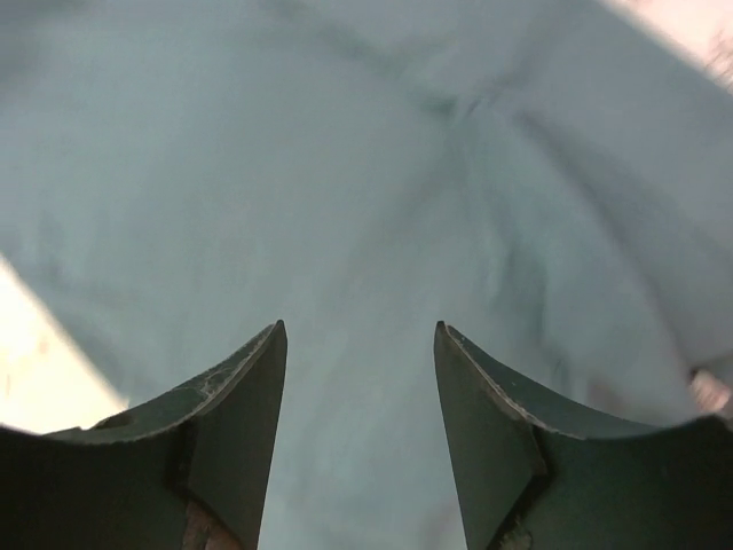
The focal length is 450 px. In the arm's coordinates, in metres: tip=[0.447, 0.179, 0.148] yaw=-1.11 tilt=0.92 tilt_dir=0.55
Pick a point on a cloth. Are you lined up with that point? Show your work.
Cloth: pixel (360, 172)
Spot straight below the gripper: (386, 319)
Error right in the picture ≈ -0.016 m
Error up in the picture ≈ 0.094 m
Picture right, in the arm's axes = (cos(yaw), sin(yaw)) = (cos(-1.11), sin(-1.11)) = (0.445, -0.896)
Picture up, in the arm's axes = (-sin(yaw), cos(yaw)) = (0.896, 0.445)
Move = error right · picture right + error up · picture up = -0.016 · (0.445, -0.896) + 0.094 · (0.896, 0.445) = (0.077, 0.056) m
New position = tip + move = (0.447, 0.179) + (0.077, 0.056) = (0.524, 0.235) m
Length of the move = √(0.077² + 0.056²) = 0.095 m
Lined up (within 0.02 m)? 0.095 ≥ 0.02, so no
